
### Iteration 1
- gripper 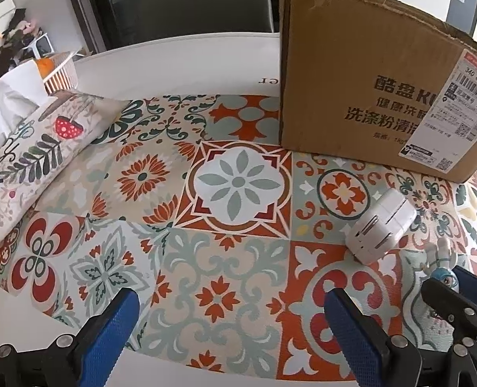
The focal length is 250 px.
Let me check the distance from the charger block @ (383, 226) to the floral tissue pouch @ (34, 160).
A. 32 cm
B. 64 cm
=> A
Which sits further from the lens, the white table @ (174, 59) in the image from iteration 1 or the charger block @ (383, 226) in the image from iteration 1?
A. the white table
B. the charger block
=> A
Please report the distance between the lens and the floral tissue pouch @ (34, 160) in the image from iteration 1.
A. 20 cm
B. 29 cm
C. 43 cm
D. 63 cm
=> A

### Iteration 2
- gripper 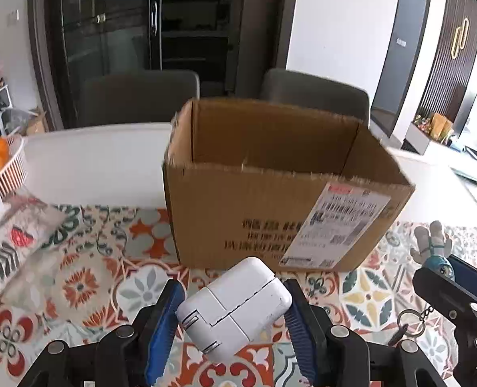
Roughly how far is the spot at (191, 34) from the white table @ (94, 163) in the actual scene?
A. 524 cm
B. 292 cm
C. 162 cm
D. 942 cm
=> B
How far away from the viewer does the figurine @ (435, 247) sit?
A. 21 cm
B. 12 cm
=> B
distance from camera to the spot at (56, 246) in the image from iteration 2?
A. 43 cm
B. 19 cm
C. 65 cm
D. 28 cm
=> D
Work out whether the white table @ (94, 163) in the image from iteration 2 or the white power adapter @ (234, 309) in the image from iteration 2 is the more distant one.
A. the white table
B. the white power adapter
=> A
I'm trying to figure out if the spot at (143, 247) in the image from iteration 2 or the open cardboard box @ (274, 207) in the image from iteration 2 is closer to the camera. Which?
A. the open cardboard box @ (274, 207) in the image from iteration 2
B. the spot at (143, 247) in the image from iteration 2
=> A
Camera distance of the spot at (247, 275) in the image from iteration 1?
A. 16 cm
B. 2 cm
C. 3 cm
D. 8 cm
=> A
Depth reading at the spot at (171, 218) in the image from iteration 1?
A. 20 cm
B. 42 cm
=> A
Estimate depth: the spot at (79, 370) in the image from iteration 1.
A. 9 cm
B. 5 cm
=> B
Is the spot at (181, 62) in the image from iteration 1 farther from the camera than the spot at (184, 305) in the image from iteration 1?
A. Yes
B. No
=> A
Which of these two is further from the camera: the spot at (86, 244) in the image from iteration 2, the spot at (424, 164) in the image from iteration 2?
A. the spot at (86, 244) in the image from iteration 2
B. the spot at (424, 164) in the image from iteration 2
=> B
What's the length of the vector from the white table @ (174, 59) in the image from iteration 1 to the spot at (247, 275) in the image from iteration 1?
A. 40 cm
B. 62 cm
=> A
